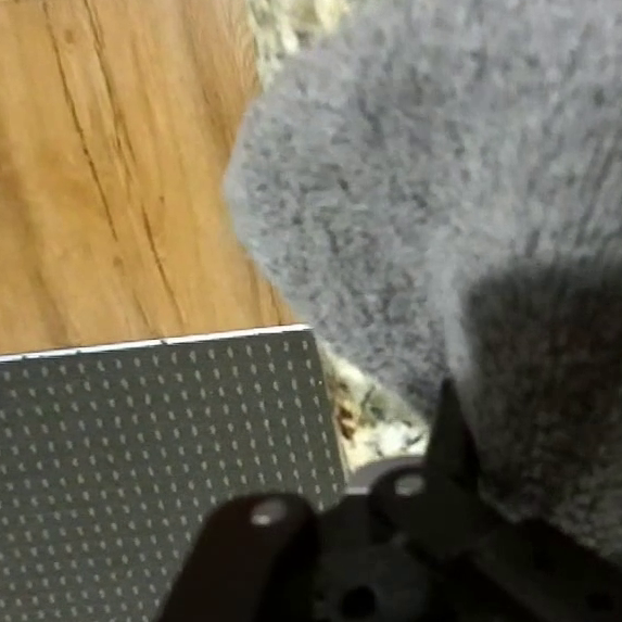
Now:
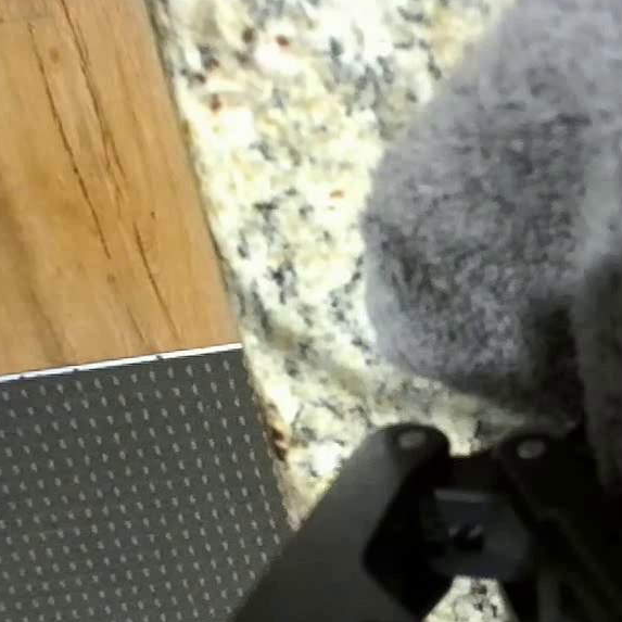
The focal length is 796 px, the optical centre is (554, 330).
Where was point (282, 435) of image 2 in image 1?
[351, 414]
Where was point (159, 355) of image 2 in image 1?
[163, 340]
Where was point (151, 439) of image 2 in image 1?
[152, 423]
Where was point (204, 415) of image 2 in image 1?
[206, 401]
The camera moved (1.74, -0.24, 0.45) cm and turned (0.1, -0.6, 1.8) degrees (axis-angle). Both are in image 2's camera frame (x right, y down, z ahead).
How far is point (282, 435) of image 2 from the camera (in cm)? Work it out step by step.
In image 1: (351, 414)
Lens distortion: small
With the camera's turn undone = (351, 414) rotated by (-0.1, 0.6, -1.8) degrees = (363, 421)
Disparity in x = 363 - 282 = 81 px
Pixels from centre = 363 - 554 = -191 px
Depth = (focal length * move right - pixels from centre * move ahead) / disparity = (796 * 1.74 - (-191) * 0.45) / 81 = (1385.04 - (-85.95)) / 81 = 1470.99 / 81 = 18.2 cm
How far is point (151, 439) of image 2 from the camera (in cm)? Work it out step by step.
In image 1: (152, 423)
Lens distortion: small
With the camera's turn undone = (152, 423) rotated by (-0.1, 0.6, -1.8) degrees = (165, 436)
Disparity in x = 165 - 151 = 14 px
Pixels from centre = 165 - 554 = -389 px
Depth = (focal length * move right - pixels from centre * move ahead) / disparity = (796 * 1.74 - (-389) * 0.45) / 14 = (1385.04 - (-175.05)) / 14 = 1560.09 / 14 = 111.4 cm
